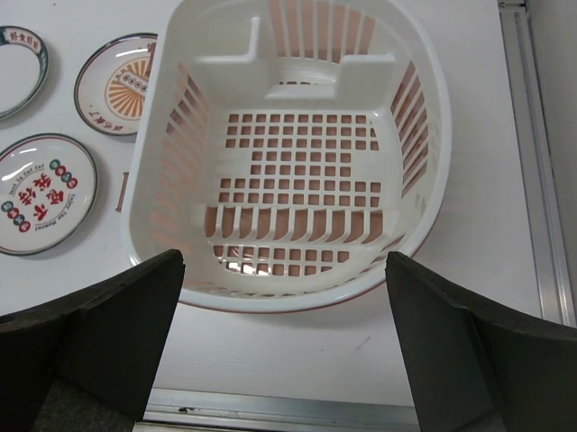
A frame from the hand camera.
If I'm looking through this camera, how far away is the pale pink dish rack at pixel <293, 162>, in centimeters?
52.1 cm
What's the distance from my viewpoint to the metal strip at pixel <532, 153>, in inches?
20.7 in
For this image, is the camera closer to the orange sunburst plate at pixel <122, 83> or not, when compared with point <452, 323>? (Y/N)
N
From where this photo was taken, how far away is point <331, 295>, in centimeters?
31.8 cm
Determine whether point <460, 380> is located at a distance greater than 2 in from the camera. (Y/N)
Y
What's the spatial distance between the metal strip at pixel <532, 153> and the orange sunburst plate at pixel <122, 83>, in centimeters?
66.7 cm
